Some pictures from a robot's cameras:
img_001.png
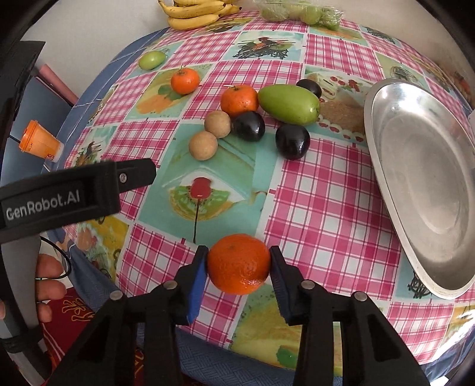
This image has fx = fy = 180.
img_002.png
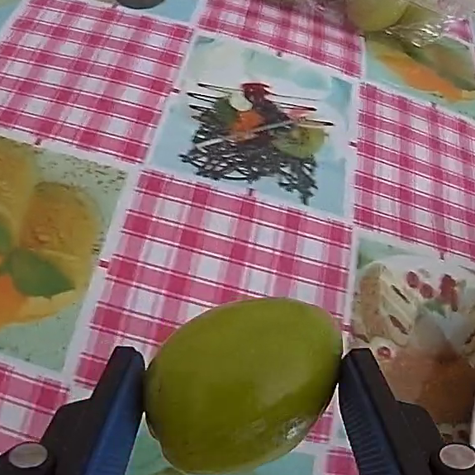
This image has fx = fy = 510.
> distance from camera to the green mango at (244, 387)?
Approximately 96 mm.
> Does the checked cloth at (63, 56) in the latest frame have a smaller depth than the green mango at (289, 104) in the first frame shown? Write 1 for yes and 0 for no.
0
